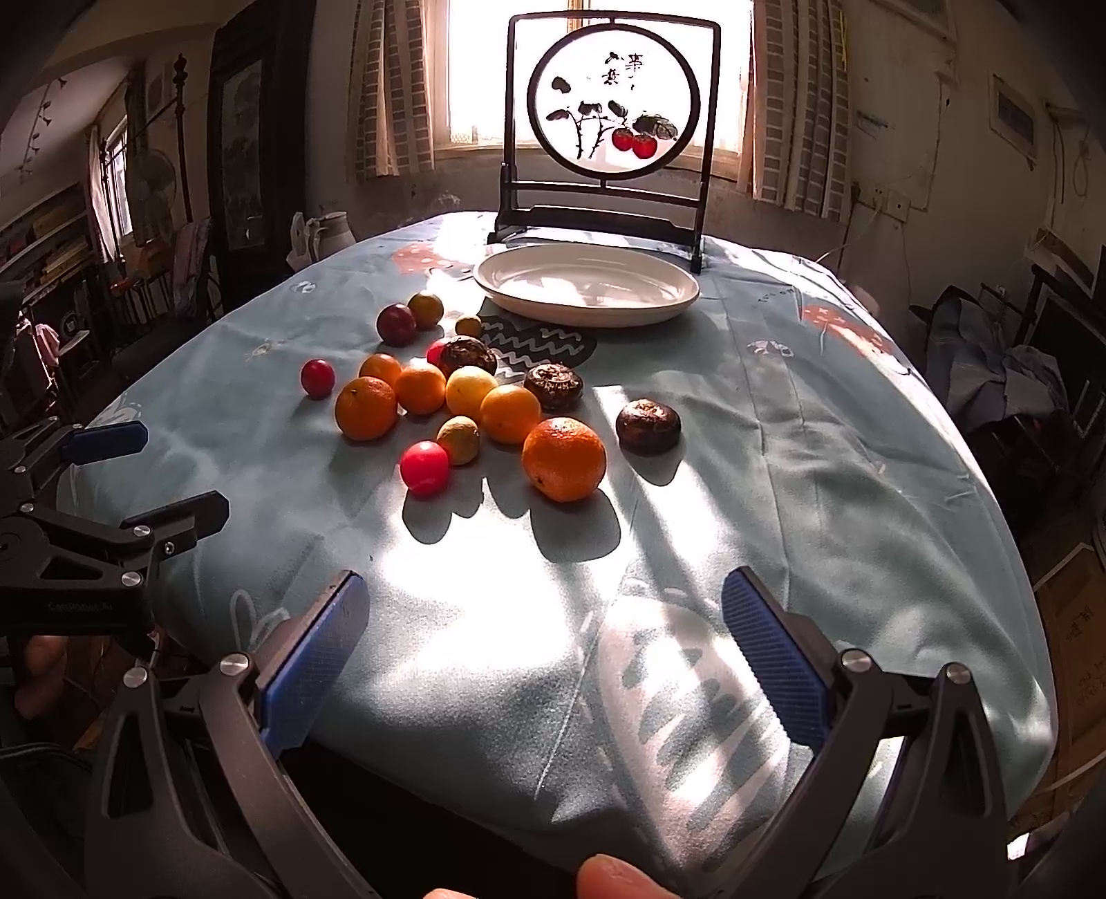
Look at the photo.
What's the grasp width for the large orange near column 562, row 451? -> 45 mm
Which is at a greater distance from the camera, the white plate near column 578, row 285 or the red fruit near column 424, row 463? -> the white plate
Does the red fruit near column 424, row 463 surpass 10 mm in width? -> yes
